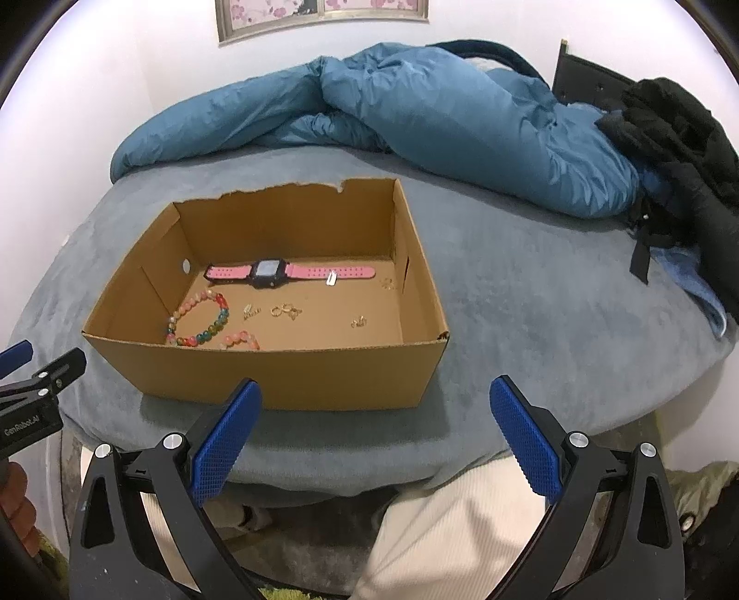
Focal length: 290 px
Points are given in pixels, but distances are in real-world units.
Kindly provide the distance between point (363, 465) and point (574, 436). Round it. Answer: Around 19 centimeters
Which is further off, point (363, 465) or point (433, 194)? Answer: Point (433, 194)
Work out how far point (542, 140) is from point (202, 275). Round it. Answer: Around 57 centimeters
How much more distant than point (354, 483) is point (202, 275)? Round it. Answer: Around 13 centimeters
What's the depth of point (574, 436) in this frame? Round it. Answer: Around 6 centimeters
From where this photo was taken, how far away is point (542, 140)? Round it. Answer: Around 36 centimeters
